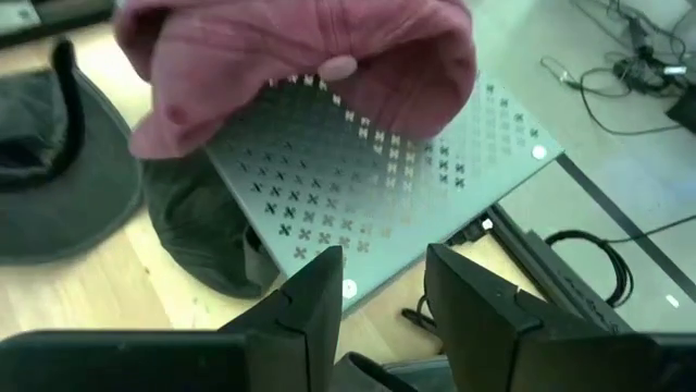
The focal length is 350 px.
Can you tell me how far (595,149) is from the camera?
1609 millimetres

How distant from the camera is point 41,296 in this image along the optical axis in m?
0.285

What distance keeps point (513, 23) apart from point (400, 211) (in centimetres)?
217.1

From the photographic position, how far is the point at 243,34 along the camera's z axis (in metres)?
0.148

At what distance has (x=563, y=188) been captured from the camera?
1.482 metres

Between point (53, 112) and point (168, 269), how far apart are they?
184 mm

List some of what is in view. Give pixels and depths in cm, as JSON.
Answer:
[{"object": "rack", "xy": [380, 186], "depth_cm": 22.1}]

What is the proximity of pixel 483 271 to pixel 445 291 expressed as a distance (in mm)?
11

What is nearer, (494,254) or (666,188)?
(494,254)

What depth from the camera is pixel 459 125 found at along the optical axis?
0.251 meters

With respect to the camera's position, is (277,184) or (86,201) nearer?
(277,184)

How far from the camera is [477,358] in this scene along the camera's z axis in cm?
7.2

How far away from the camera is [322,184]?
215 millimetres

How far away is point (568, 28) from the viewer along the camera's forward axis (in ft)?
6.557

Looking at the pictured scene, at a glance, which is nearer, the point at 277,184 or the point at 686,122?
the point at 277,184

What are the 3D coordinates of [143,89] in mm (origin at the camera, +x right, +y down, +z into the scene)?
(-229, -119, 382)

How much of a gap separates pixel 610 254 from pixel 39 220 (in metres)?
1.342

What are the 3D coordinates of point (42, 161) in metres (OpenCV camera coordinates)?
(-0.274, -0.032, 0.307)
